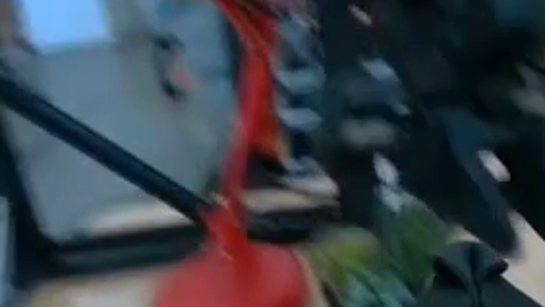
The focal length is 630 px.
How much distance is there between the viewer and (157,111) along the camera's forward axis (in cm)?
426.8

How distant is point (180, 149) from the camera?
3.48m

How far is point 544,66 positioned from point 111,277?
20.86 inches

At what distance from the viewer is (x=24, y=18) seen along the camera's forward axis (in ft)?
18.21

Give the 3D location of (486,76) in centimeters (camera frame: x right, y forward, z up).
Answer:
(11.7, 33.1, 4.3)

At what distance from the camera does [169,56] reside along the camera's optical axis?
182.26 inches

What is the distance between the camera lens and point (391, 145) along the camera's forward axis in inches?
13.88

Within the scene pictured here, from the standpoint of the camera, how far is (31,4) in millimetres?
5507

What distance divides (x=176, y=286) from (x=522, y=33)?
415 mm

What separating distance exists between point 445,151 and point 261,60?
325 mm

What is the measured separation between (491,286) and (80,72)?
580.6cm

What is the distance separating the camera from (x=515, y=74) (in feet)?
1.09

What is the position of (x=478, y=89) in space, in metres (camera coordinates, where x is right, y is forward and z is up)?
(0.112, 0.330, 0.035)

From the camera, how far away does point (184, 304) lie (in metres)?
0.58

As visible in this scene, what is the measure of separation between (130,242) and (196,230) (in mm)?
74

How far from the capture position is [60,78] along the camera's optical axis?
5.54 meters

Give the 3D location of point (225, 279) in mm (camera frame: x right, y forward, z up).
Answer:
(-42, 606, -119)

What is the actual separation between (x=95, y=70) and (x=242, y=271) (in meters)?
5.22
